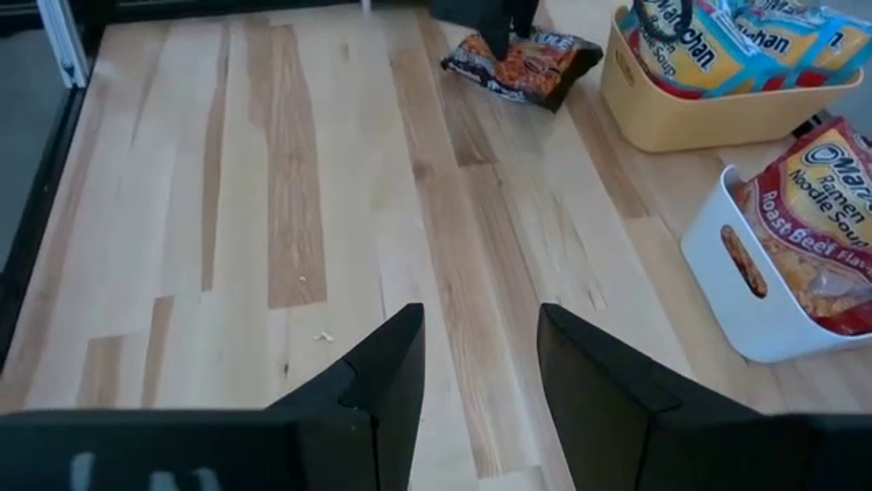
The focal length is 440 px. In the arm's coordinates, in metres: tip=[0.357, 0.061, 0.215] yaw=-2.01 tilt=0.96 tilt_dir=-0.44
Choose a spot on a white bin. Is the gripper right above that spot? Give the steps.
White bin: pixel (773, 333)
Where the gripper would land: (459, 464)
Offset right in the picture: about 0.214 m
Offset up in the picture: about 0.074 m
Picture right, in the arm's axes = (cos(yaw), sin(yaw)) = (cos(-2.01), sin(-2.01)) = (-0.425, -0.905)
Picture up, in the arm's axes = (-sin(yaw), cos(yaw)) = (0.905, -0.425)
Move = offset right * picture right + offset up * picture up = 0.214 * (-0.425, -0.905) + 0.074 * (0.905, -0.425) = (-0.024, -0.225) m
Target = tip + move = (0.357, 0.061) + (-0.024, -0.225) = (0.333, -0.164) m
Length of the move = sqrt((-0.024)^2 + (-0.225)^2) = 0.226 m
Lined up (within 0.02 m)? 0.226 >= 0.02, so no
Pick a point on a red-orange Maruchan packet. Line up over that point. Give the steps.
Red-orange Maruchan packet: pixel (804, 202)
Where the gripper would land: (459, 464)
Offset right in the picture: about 0.225 m
Offset up in the picture: about 0.139 m
Picture right, in the arm's axes = (cos(yaw), sin(yaw)) = (cos(-2.01), sin(-2.01)) = (-0.425, -0.905)
Picture up, in the arm's axes = (-sin(yaw), cos(yaw)) = (0.905, -0.425)
Move = offset right * picture right + offset up * picture up = 0.225 * (-0.425, -0.905) + 0.139 * (0.905, -0.425) = (0.030, -0.263) m
Target = tip + move = (0.357, 0.061) + (0.030, -0.263) = (0.387, -0.202) m
Length of the move = sqrt(0.030^2 + (-0.263)^2) = 0.265 m
Lined up before the move (within 0.02 m)? 0.265 >= 0.02, so no
